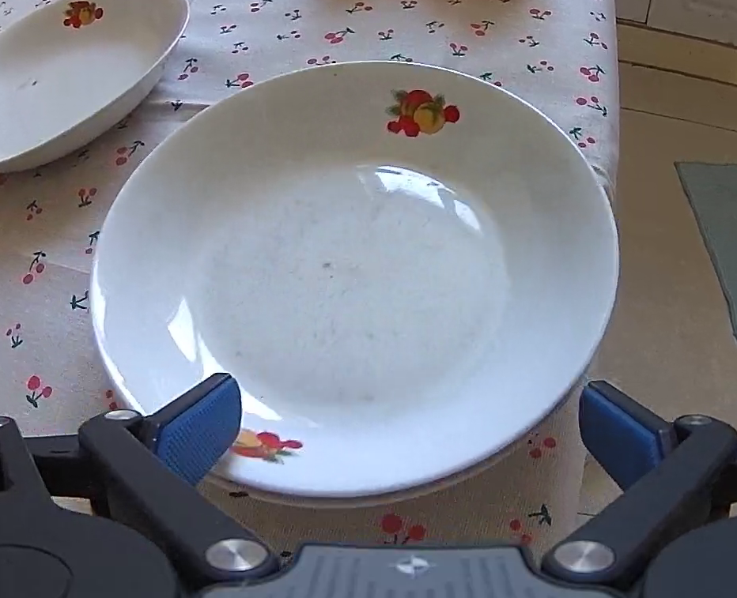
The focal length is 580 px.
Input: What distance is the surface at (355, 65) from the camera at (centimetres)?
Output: Depth: 22.4 cm.
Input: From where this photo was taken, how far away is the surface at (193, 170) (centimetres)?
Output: Its depth is about 21.0 cm.
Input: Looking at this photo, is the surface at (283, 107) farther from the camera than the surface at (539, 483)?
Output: Yes.
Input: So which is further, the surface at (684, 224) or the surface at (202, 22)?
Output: The surface at (684, 224).
